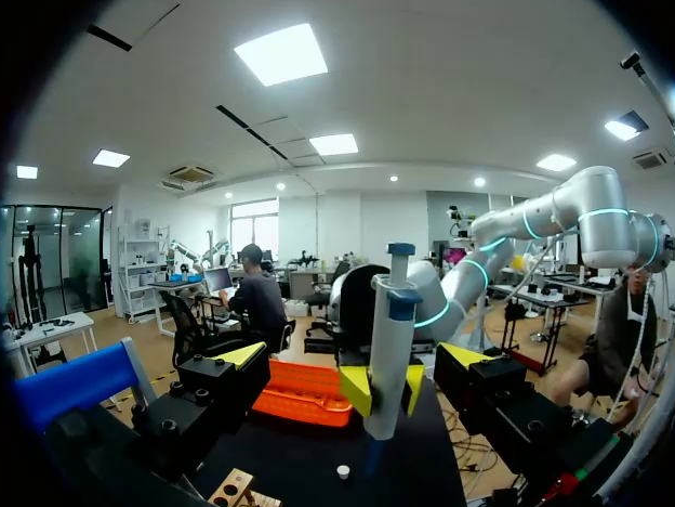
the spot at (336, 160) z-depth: 3.66 metres
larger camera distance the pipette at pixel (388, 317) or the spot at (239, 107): the spot at (239, 107)
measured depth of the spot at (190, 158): 2.82 metres
